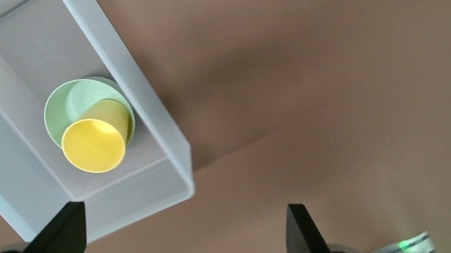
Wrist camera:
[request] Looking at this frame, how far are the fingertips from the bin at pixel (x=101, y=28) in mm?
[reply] 299mm
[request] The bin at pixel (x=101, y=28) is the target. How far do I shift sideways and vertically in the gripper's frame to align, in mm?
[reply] 120mm to the left, 103mm up
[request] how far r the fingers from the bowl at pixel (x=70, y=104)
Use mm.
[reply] 390mm
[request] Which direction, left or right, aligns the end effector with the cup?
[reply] left
